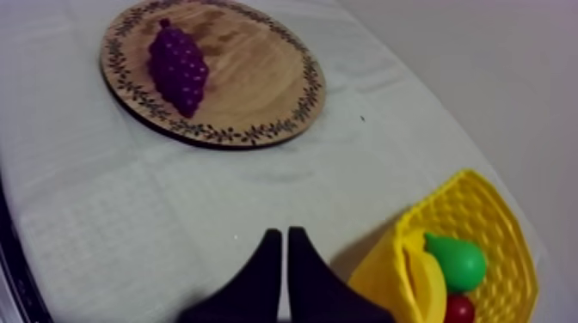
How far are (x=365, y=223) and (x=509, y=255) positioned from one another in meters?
0.184

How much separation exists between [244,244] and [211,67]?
0.223 meters

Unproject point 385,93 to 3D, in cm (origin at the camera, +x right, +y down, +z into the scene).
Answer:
(14.3, -11.5, 53.0)

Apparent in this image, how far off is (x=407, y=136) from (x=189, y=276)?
0.375m

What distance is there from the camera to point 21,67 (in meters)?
0.267

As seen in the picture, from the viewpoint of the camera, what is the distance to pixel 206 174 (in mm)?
307

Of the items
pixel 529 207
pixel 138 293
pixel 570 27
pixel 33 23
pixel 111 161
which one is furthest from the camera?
pixel 529 207

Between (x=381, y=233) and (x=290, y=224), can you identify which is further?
(x=381, y=233)

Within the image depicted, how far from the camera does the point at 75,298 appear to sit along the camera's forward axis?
0.636ft

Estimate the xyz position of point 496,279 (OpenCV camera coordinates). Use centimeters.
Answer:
(23.8, 14.1, 33.3)

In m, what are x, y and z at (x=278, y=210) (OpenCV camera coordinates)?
(-0.020, 0.045, 0.320)

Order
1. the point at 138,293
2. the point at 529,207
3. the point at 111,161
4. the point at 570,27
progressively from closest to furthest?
1. the point at 138,293
2. the point at 111,161
3. the point at 570,27
4. the point at 529,207

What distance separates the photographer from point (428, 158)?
48.5 cm

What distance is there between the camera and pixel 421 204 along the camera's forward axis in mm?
256

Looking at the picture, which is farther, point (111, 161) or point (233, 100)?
point (233, 100)

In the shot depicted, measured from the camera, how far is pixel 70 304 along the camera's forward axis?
0.623 ft

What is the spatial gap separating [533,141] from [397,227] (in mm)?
466

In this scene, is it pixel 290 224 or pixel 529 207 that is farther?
pixel 529 207

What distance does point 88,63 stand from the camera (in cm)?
31.1

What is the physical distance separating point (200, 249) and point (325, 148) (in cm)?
19.6

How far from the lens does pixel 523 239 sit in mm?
316

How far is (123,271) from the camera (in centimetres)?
22.4

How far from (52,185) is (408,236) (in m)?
0.370
